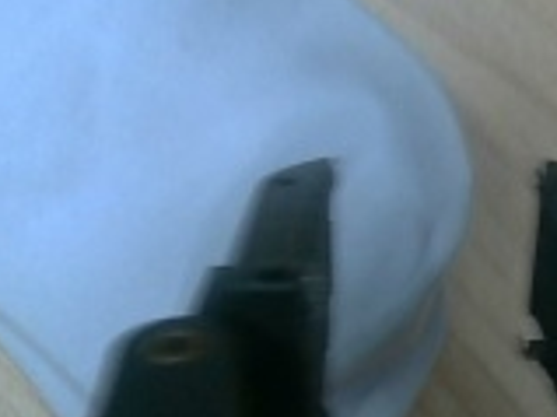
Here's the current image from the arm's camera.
The z-distance from the camera to the point at <57, 208> is 6 inches.
The z-distance from the camera to the point at <488, 229> is 6 inches.
The z-distance from the camera to the point at <155, 401> is 3 inches.
The z-distance from the camera to the point at <411, 169> is 5 inches.
The z-distance from the camera to the point at <299, 352> is 3 inches.
The z-distance from the camera to the point at <467, 5> is 6 inches.
The segment joining the point at <299, 352> and the point at <488, 229> has a length of 3 inches.
